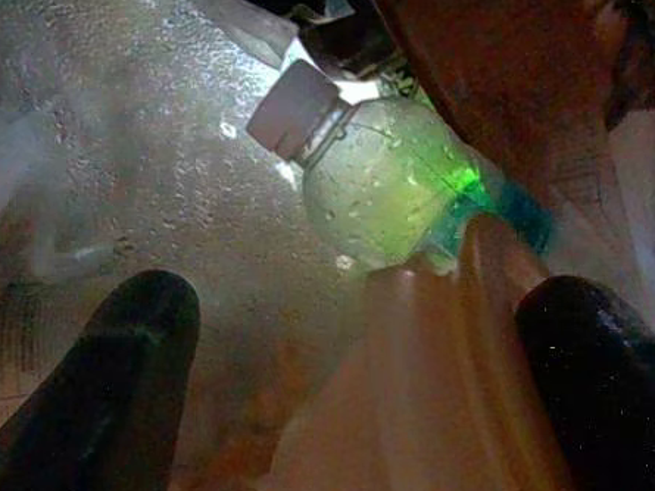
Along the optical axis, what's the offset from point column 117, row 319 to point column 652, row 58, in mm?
The gap is 122 mm.
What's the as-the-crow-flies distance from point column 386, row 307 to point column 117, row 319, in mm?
About 41 mm.
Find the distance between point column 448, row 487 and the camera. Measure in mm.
75 mm from the camera.
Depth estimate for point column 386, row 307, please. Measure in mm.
It's 95 mm away.
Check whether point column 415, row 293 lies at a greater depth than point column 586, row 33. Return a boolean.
False
